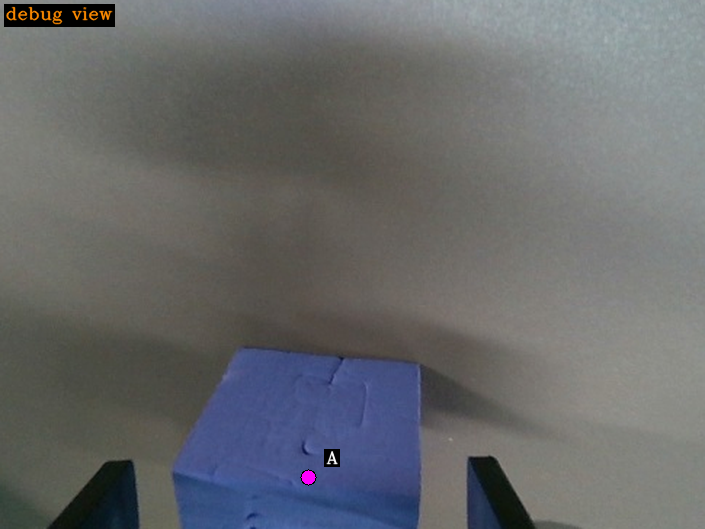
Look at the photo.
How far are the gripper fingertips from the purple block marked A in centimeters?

about 2.9 centimeters

